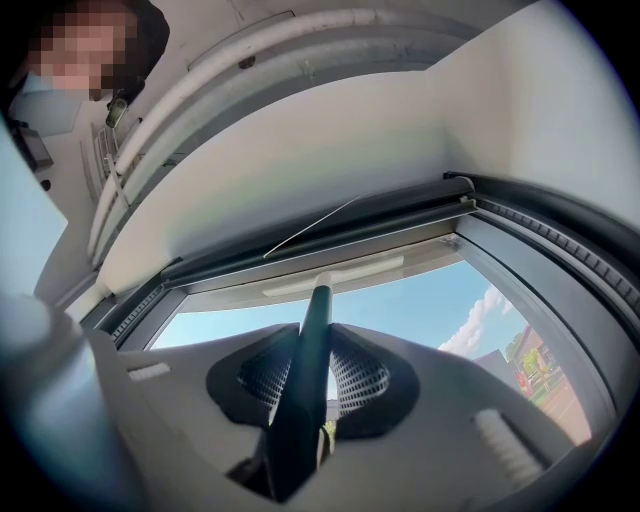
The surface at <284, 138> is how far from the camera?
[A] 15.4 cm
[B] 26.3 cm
[B]
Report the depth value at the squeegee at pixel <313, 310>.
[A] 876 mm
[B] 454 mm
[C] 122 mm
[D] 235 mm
[C]
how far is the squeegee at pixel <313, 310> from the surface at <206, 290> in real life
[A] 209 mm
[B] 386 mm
[B]
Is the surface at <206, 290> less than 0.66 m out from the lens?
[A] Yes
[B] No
[A]
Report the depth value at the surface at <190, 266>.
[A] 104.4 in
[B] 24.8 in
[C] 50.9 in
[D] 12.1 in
[D]
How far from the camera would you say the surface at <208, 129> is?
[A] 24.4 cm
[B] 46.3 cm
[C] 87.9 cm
[A]
